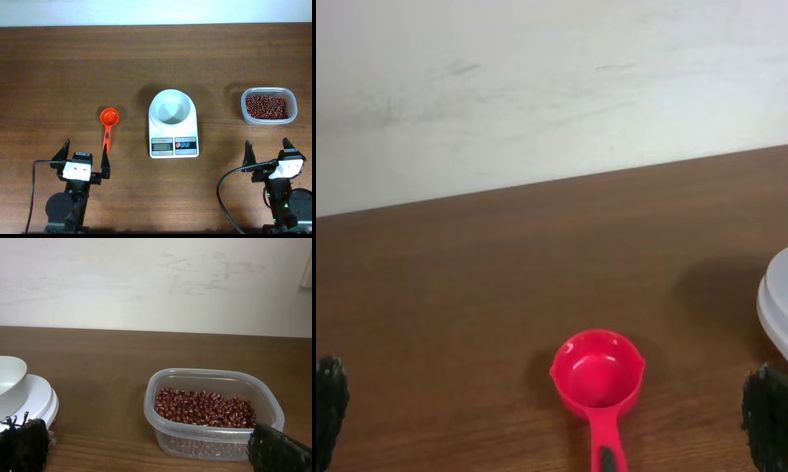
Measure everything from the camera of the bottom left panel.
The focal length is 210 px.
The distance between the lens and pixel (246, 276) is 0.533 m.
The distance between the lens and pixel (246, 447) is 0.241 m.
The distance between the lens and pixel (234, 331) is 0.608 m.
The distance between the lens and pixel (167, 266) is 0.536 m.
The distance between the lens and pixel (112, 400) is 0.365 m.
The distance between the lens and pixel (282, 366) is 0.471 m.
